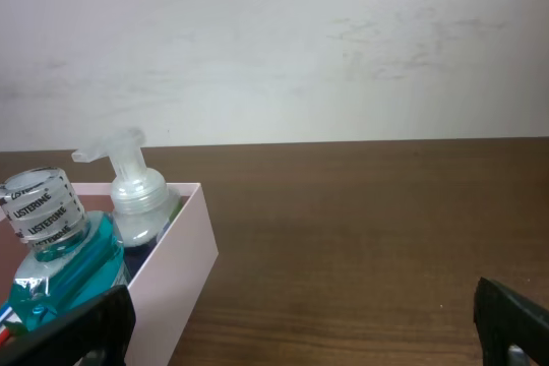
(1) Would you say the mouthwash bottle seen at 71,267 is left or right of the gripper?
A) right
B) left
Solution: B)
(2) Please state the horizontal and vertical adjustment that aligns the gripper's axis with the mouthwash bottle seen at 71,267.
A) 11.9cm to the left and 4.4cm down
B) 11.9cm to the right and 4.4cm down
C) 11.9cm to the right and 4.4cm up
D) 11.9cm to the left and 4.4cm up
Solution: A)
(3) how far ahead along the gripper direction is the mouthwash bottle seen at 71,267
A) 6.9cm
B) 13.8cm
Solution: A)
